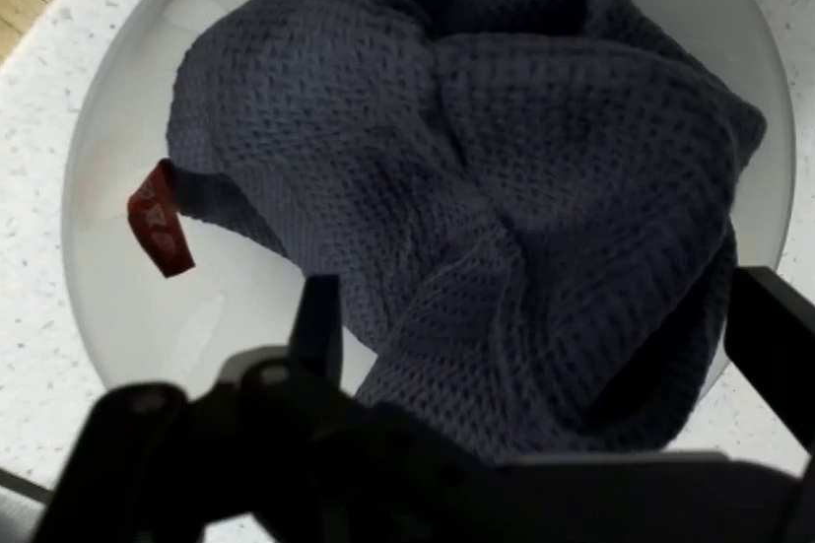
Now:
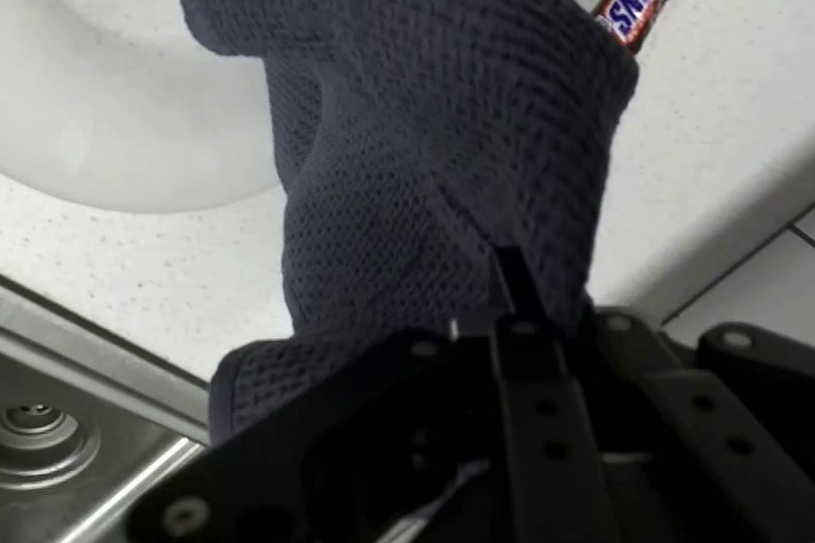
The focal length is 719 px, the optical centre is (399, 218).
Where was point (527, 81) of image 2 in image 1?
moved
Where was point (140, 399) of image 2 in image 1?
out of view
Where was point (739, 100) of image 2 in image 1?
out of view
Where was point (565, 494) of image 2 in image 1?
on the gripper
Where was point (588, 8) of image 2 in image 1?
out of view
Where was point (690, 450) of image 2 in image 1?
on the gripper
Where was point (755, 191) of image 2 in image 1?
out of view
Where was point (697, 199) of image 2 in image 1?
out of view
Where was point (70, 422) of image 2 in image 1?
out of view
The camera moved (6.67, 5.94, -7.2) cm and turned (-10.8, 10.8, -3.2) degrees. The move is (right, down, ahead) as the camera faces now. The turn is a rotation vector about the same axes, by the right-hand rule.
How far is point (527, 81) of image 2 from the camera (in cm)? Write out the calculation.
Same point in image 1: it moved, so can't triangulate
Depth ≈ 14.6 cm
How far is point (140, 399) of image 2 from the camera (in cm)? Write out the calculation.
Same point in image 1: out of view, so can't triangulate
Depth ≈ 48.1 cm
